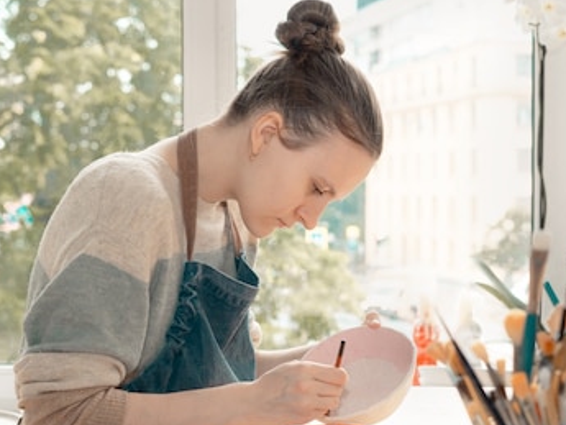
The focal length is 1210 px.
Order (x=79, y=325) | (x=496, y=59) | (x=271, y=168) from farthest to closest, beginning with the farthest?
(x=496, y=59) > (x=271, y=168) > (x=79, y=325)

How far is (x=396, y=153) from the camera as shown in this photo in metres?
2.81

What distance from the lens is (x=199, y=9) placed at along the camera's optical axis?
9.11 feet

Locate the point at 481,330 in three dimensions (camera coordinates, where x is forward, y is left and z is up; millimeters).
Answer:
(2738, -447, -266)

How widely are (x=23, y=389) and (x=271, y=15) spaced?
159 cm

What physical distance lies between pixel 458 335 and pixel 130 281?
4.73ft

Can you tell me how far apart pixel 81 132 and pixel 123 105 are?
0.39 feet

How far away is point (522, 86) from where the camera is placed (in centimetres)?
277

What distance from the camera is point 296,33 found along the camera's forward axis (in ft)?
5.41

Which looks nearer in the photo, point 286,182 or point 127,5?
point 286,182

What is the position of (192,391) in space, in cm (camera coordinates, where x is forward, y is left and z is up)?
(148, 11, -22)

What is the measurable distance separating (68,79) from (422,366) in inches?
41.1

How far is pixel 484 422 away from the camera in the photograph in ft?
2.97

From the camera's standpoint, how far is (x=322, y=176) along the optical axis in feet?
5.38

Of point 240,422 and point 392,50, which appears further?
point 392,50

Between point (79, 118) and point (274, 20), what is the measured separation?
0.51 meters

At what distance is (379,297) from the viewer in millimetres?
2806

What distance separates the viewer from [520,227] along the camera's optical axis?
2.79 meters

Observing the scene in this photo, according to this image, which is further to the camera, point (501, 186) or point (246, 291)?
point (501, 186)

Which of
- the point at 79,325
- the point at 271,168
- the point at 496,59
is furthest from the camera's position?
the point at 496,59

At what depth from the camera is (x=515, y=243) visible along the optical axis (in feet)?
9.13

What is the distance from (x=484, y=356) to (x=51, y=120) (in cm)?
206

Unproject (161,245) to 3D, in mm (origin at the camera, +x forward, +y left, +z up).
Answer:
(1516, 152, -41)
